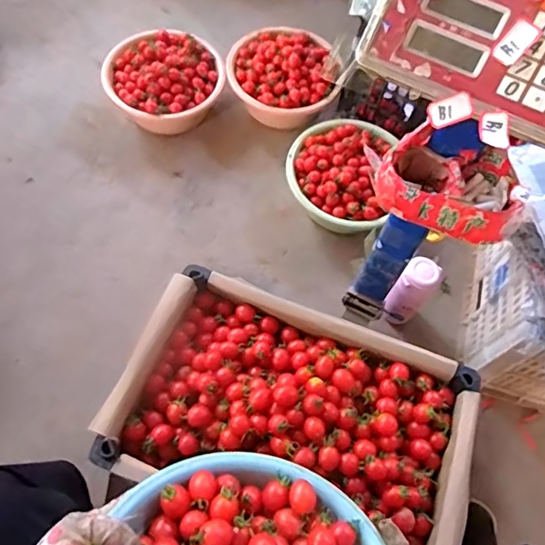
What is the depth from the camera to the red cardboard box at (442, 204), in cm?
55.7
